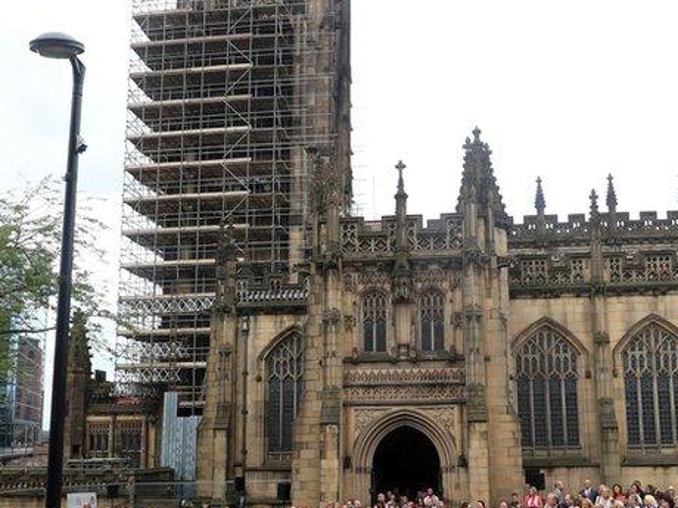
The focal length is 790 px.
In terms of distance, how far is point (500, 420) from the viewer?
2568 cm

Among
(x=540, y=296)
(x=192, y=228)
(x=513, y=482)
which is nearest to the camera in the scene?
(x=513, y=482)

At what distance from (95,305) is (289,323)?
311 inches

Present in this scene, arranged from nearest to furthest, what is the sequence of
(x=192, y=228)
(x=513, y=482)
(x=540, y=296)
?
(x=513, y=482)
(x=540, y=296)
(x=192, y=228)

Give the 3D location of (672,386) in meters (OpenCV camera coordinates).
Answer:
(12.31, 4.88, 28.01)

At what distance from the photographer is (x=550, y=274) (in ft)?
97.9

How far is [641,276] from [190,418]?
22851mm

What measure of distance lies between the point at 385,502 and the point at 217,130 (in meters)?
29.2

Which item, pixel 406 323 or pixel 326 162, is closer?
pixel 406 323

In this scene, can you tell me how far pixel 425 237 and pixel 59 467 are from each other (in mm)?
19891

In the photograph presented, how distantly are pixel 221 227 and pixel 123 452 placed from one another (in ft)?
41.5

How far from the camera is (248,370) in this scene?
31.0 m

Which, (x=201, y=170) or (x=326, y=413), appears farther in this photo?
(x=201, y=170)

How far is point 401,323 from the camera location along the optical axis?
27230 millimetres

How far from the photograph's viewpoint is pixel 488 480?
972 inches

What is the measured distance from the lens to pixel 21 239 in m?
29.3

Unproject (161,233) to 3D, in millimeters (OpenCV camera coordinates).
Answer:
(-9851, -1072, 45235)

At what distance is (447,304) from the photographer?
2749 cm

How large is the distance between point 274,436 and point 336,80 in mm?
22443

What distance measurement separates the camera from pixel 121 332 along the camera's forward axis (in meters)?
43.7

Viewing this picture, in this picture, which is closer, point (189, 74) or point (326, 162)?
point (326, 162)

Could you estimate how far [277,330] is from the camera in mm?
31293

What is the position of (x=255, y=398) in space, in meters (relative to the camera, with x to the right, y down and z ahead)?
(-3.21, 5.66, 30.77)
